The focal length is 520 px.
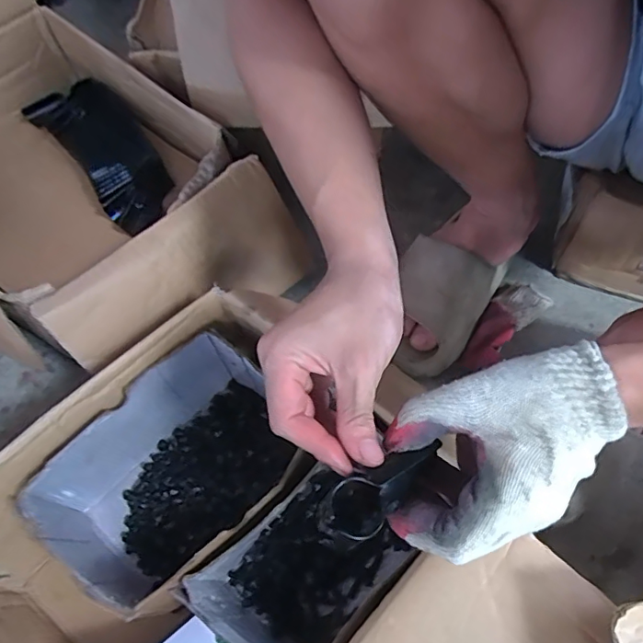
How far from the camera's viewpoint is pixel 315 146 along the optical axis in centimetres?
35.8

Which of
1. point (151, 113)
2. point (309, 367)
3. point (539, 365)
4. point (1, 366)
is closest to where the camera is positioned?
point (539, 365)

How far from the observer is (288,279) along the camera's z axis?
23.96 inches

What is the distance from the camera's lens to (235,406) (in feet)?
1.777

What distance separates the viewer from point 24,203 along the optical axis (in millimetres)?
793

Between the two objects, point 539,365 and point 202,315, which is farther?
point 202,315

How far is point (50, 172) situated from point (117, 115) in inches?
6.13

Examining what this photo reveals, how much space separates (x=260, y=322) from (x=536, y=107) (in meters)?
0.282

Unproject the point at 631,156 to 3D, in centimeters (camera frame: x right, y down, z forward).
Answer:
(27.7, -14.4, 45.0)

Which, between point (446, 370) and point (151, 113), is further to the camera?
point (151, 113)

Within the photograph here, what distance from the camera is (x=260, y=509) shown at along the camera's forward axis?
40.8 cm

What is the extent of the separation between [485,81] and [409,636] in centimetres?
37.0

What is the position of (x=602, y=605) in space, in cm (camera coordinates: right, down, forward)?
(19.2, 19.4, 30.3)

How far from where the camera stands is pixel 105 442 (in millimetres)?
474

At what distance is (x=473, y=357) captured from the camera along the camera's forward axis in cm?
53.7

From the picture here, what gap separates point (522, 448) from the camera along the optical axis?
24.3 cm

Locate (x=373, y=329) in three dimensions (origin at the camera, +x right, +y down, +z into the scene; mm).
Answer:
(32, 7, 301)

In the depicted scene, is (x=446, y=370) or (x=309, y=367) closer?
(x=309, y=367)

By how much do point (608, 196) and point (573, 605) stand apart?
0.390 metres

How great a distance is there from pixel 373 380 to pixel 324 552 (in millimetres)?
252

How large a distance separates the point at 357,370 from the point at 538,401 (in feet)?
0.332

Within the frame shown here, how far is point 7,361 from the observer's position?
0.641 metres

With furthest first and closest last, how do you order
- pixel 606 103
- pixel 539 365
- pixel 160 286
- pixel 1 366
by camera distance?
pixel 1 366 > pixel 160 286 > pixel 606 103 > pixel 539 365
